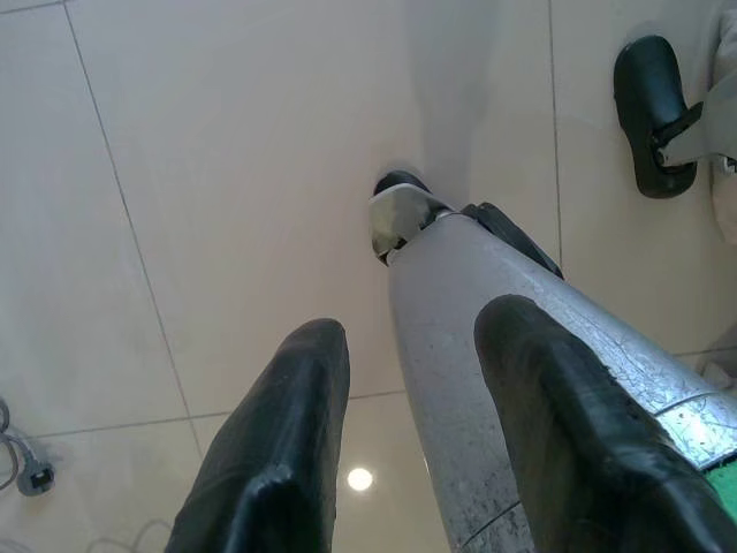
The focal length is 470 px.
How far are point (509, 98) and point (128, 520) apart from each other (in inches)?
37.78

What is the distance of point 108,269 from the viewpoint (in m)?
0.71

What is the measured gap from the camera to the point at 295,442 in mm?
61

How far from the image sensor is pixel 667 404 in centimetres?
10.0

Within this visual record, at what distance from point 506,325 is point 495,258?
10.6cm

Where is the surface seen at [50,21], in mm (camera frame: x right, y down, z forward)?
(-419, -337, 610)

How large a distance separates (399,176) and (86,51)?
0.45 m

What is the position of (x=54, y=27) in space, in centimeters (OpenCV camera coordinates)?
(-41.5, -33.0, 61.2)

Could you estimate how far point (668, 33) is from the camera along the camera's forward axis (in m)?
0.58

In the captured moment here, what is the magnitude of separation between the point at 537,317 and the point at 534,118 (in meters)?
0.60

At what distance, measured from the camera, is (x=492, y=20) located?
1.895 ft

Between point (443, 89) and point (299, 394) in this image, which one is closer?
point (299, 394)

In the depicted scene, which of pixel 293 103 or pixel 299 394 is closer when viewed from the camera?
pixel 299 394

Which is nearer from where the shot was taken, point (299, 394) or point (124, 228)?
point (299, 394)

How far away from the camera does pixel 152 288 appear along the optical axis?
71.4 centimetres

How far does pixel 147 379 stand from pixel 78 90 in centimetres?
44.5

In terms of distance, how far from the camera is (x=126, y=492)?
0.85 meters

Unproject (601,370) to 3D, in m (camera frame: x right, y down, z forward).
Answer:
(0.033, 0.013, 0.067)

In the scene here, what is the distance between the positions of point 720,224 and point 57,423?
1095 mm

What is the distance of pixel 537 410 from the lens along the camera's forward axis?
0.07 metres

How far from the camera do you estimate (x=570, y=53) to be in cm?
59.4
